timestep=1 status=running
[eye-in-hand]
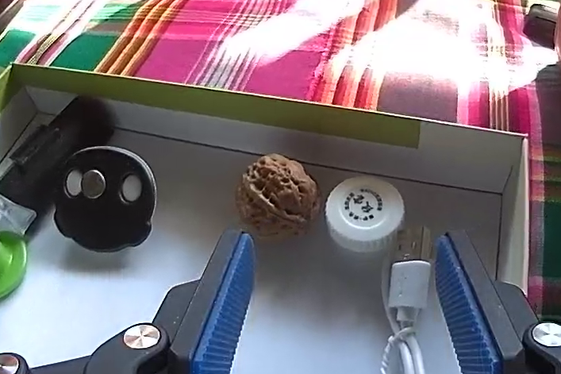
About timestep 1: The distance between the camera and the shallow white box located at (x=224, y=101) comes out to 7.3 in.
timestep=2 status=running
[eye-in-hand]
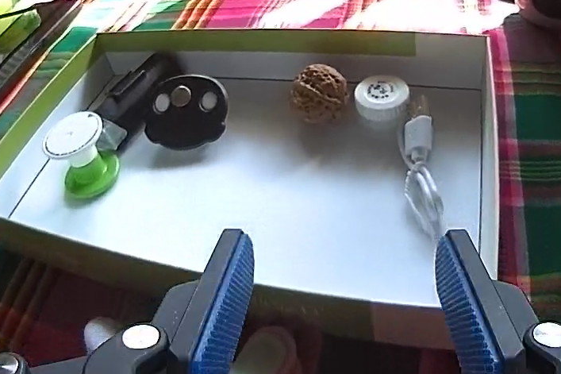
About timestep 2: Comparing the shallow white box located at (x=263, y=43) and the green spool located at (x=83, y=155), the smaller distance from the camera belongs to the green spool.
